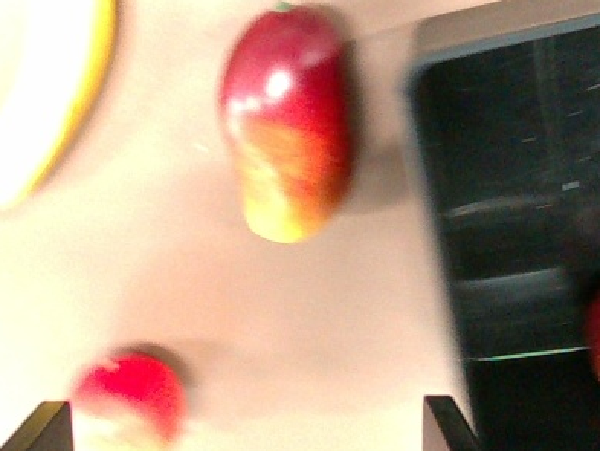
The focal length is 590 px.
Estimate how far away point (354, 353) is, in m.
0.389
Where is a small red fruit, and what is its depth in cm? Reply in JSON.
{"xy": [132, 404], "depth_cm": 36.5}
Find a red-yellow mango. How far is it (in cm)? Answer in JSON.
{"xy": [289, 124], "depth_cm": 25.9}
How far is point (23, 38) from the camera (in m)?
0.320
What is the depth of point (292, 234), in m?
0.299
